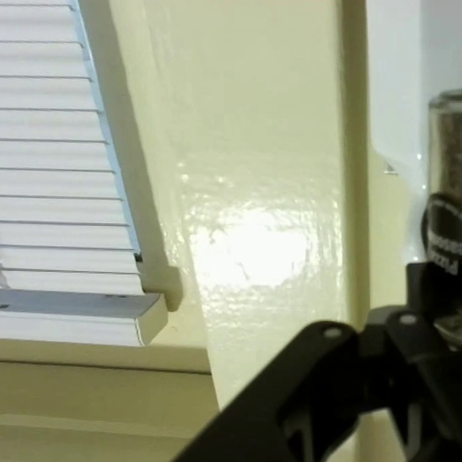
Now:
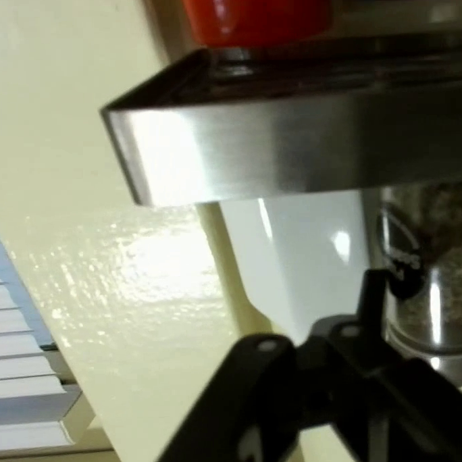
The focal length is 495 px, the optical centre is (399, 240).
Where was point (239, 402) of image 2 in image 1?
on the gripper
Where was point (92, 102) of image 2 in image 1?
out of view
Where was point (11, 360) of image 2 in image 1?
[103, 253]
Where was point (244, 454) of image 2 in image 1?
on the gripper
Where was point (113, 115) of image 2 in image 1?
out of view
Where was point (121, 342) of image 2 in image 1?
[230, 197]
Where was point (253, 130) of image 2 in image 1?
out of view
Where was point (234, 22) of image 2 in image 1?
out of view
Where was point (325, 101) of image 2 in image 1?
out of view
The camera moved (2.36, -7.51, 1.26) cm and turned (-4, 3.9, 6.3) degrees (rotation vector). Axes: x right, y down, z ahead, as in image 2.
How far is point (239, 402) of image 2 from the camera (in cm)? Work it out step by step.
Match in image 1: it moves with the camera, so can't triangulate
Depth by eye ≈ 9.3 cm
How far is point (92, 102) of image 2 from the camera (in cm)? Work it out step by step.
Match in image 1: out of view, so can't triangulate
Depth by eye ≈ 16.9 cm
